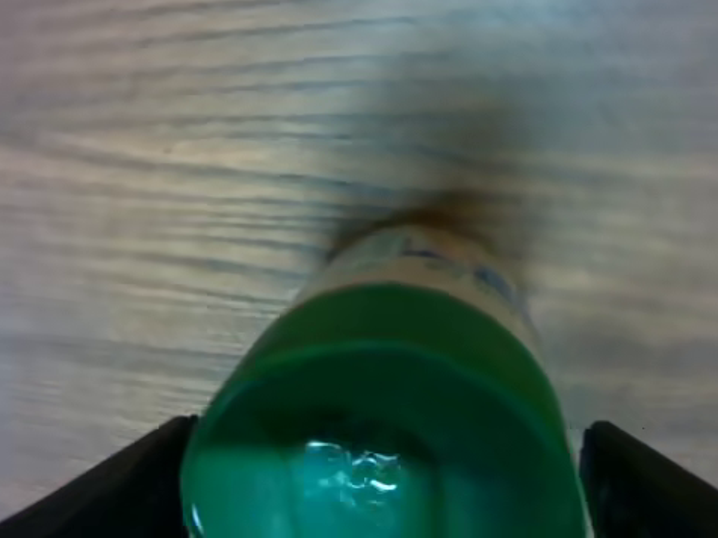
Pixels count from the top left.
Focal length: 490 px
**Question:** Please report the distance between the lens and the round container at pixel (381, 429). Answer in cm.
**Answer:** 6.9

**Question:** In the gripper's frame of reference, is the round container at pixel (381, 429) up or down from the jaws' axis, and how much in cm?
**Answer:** up: 2.1

